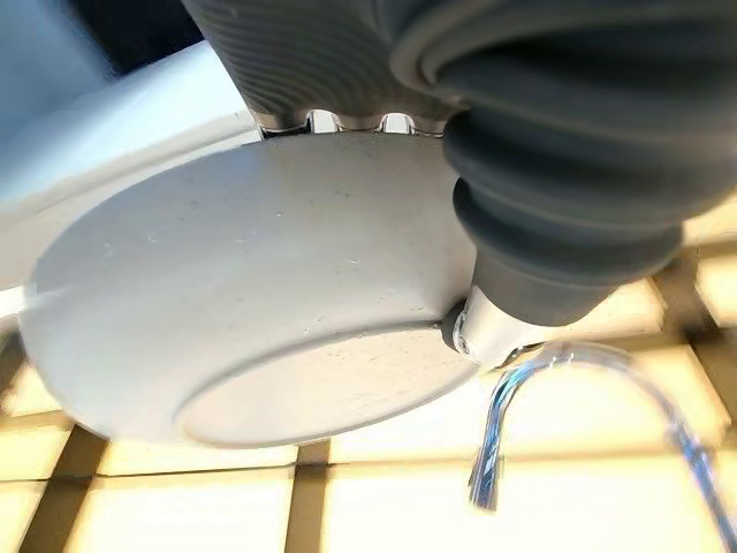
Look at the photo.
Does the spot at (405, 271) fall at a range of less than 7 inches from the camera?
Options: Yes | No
Yes
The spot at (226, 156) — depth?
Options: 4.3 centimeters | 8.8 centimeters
8.8 centimeters
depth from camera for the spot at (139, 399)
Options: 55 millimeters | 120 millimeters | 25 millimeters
120 millimeters
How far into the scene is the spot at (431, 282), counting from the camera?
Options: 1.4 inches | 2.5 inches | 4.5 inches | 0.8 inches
4.5 inches
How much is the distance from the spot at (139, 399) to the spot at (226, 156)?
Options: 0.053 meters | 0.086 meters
0.086 meters
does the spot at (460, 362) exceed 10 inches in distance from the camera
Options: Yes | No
No
